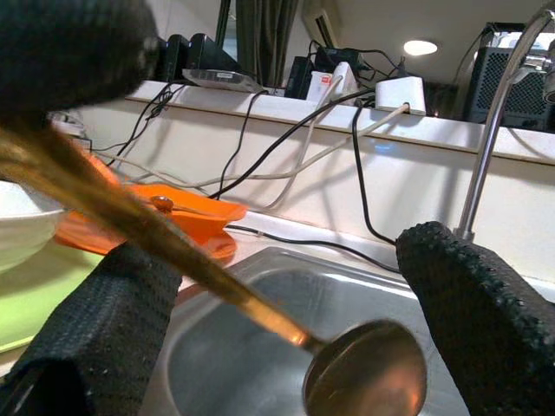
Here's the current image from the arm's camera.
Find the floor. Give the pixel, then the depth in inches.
No floor in view.
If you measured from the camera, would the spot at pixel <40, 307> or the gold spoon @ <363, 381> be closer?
The gold spoon @ <363, 381>.
